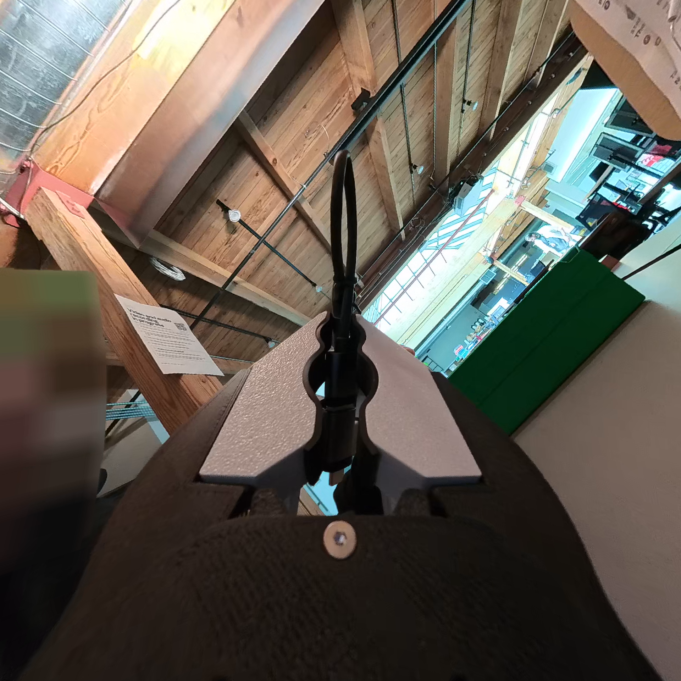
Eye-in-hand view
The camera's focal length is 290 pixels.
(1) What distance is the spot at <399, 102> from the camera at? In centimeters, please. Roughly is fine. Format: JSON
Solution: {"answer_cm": 357}
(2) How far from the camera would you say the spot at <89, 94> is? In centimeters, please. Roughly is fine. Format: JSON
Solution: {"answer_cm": 139}
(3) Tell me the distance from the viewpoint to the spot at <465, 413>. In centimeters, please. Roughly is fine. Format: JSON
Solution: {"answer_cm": 8}
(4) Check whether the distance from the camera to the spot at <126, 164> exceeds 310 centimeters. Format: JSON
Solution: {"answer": false}
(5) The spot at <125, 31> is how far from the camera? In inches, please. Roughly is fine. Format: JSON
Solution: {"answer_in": 53}
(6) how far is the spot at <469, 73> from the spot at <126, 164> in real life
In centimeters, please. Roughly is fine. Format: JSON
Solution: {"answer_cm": 495}
